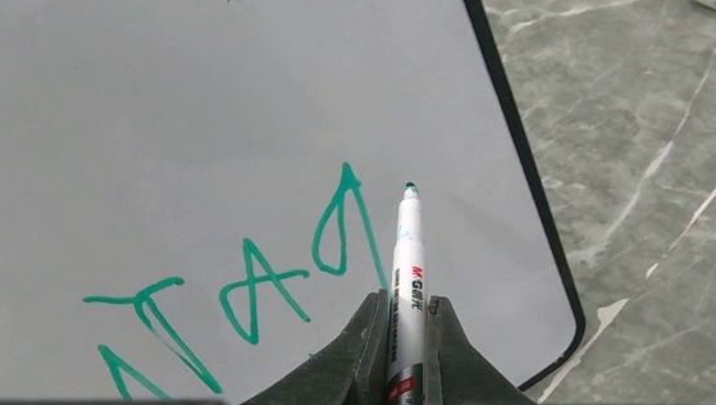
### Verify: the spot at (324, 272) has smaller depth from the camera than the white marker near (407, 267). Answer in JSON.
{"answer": false}

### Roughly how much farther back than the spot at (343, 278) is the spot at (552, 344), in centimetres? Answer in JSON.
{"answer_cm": 5.8}

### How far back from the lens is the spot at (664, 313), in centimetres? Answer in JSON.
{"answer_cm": 30.0}

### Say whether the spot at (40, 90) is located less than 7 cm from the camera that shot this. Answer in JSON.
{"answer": false}

